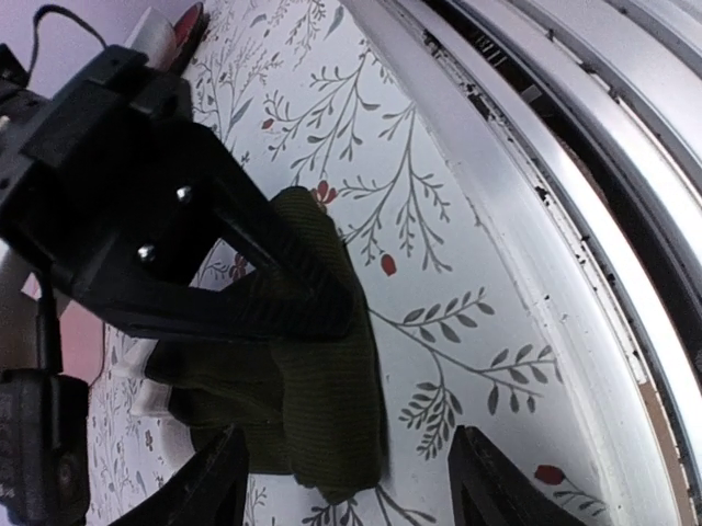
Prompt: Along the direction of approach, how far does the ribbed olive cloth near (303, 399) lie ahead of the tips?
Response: 1.8 centimetres.

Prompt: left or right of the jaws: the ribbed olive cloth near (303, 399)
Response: Left, as far as I can tell.

